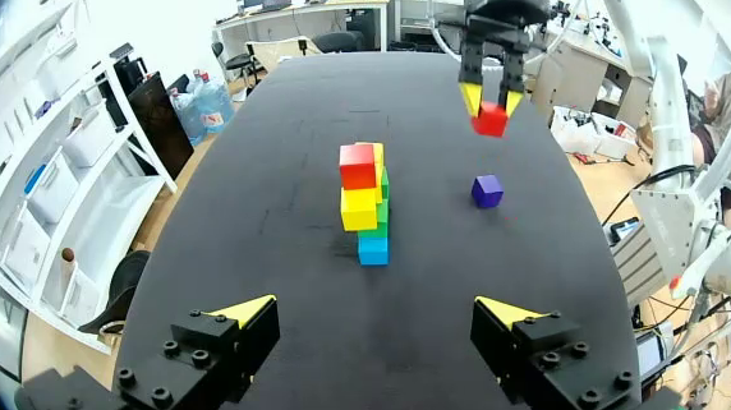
### Calling sorted(objects, key=lambda o: o.y) on pixel coordinates with y pointing down, which is last, the blue cube @ (375, 253) or the purple cube @ (487, 190)?
The blue cube

### To stack the purple cube @ (487, 190) on top of the blue cube @ (375, 253), which way across the picture must the purple cube @ (487, 190) be moved, left or right?
Left

### Suppose a hand passes sideways just in front of the lens, blocking the purple cube @ (487, 190) earlier than the red cube @ (357, 159). From which side, right or left, did it enter?
Right

### Scanning the photo bottom row first and moving up, which gets encountered later, the blue cube @ (375, 253) or the red cube @ (357, 159)?
The red cube

